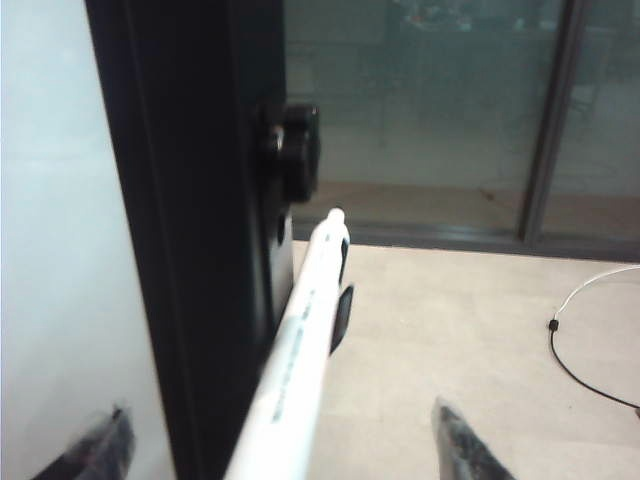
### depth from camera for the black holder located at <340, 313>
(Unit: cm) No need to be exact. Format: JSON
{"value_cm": 13}

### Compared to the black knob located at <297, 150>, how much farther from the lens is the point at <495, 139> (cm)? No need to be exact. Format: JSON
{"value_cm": 155}

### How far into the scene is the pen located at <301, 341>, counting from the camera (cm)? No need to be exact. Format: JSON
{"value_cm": 11}

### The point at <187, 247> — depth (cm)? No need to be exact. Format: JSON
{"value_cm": 10}

